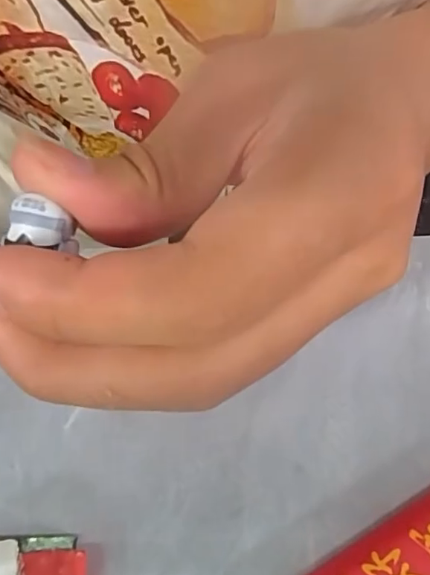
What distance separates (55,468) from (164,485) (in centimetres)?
3.1

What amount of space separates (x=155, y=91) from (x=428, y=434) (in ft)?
0.511

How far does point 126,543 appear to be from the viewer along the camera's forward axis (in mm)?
124

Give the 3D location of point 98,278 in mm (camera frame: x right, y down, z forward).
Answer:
(-18, -1, 79)

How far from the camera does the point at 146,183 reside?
3.95 inches

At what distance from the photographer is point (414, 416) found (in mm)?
133

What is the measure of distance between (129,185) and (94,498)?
8.4 centimetres

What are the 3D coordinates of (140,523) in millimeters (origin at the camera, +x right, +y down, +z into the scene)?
(-20, 63, 127)

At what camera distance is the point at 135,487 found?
13.1 centimetres

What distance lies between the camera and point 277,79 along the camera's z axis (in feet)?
0.353

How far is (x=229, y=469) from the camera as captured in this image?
0.130m

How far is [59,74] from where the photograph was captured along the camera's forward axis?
0.659 ft

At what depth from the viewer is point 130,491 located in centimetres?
13.0

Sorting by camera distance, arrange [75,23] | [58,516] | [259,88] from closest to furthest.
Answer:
[259,88], [58,516], [75,23]

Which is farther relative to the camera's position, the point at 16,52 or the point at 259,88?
the point at 16,52

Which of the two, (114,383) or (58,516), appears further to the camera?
(58,516)

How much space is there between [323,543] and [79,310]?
90mm

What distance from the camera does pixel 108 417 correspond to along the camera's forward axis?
0.455 feet

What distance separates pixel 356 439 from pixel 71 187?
0.096 meters

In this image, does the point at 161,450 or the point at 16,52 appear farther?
the point at 16,52

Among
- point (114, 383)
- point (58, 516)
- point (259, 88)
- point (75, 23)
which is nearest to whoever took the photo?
point (114, 383)

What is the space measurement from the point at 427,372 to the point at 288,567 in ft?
0.218

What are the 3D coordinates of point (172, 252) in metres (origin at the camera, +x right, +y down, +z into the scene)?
(-0.007, -0.005, 0.079)
